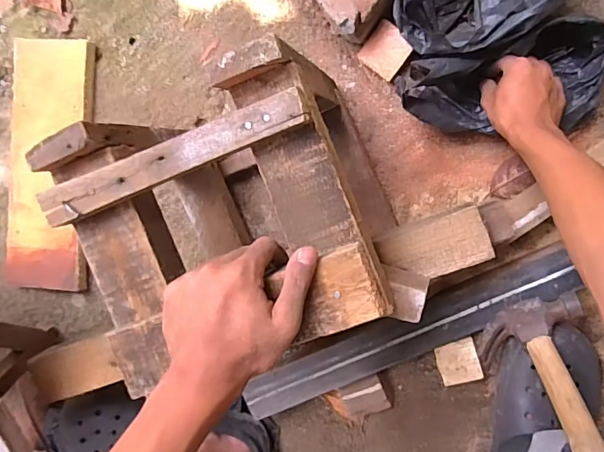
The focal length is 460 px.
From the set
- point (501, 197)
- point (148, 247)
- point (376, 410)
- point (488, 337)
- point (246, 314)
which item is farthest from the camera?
point (376, 410)

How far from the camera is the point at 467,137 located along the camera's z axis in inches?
22.69

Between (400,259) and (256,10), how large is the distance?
0.404m

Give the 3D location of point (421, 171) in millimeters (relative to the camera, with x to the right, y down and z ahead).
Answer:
(158, -72, 584)

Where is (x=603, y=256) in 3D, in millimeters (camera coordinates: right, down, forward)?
(207, 21, 297)

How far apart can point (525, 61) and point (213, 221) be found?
0.415 m

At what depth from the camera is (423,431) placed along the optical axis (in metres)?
0.630

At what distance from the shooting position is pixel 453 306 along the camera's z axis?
55.4 cm

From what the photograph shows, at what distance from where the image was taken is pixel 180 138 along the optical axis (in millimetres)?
373

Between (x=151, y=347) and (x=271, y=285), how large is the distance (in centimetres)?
12.1

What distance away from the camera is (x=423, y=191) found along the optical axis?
0.587 meters

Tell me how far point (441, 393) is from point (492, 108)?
37.9 centimetres

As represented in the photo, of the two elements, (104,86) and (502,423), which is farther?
(104,86)

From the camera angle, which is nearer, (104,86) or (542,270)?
(542,270)

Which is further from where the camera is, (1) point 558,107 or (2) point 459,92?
(2) point 459,92

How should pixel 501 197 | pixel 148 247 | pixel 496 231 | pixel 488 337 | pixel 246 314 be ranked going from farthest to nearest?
pixel 501 197
pixel 488 337
pixel 496 231
pixel 148 247
pixel 246 314

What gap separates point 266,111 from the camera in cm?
35.2

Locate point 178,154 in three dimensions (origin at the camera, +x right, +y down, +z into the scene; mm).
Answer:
(-95, -58, 375)

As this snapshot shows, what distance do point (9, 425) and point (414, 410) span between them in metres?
0.461

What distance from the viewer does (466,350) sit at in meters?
0.574

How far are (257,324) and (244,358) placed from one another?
0.027 meters

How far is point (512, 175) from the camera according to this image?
55.5cm

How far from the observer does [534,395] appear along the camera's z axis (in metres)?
0.507
